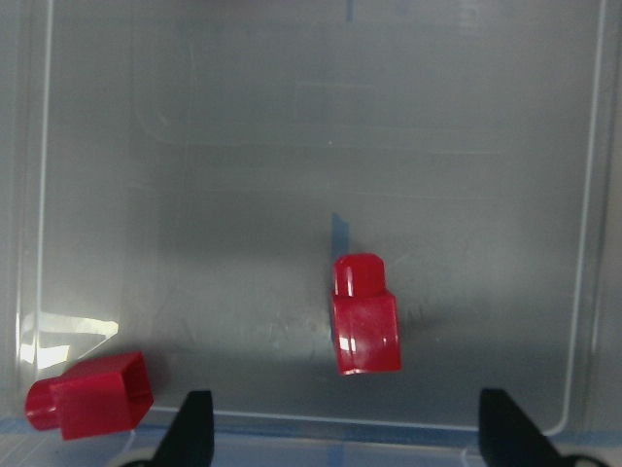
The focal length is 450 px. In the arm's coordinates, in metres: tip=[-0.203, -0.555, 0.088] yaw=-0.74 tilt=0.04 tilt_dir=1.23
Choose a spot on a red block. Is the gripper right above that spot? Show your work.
Red block: pixel (102, 396)
Where the gripper would land: (340, 343)
Gap right in the picture ~ -0.119 m
Gap up in the picture ~ -0.026 m
Picture right, in the arm's axes = (cos(yaw), sin(yaw)) = (cos(-0.74), sin(-0.74)) = (0.738, -0.674)
Picture up, in the arm's axes = (-sin(yaw), cos(yaw)) = (0.674, 0.738)
Move = gap right * picture right + gap up * picture up = -0.119 * (0.738, -0.674) + (-0.026) * (0.674, 0.738) = (-0.105, 0.061) m
Target = tip + move = (-0.203, -0.555) + (-0.105, 0.061) = (-0.308, -0.494) m
Distance to move = sqrt((-0.105)**2 + 0.061**2) = 0.121 m
Lined up (within 0.02 m)? 0.121 >= 0.02, so no
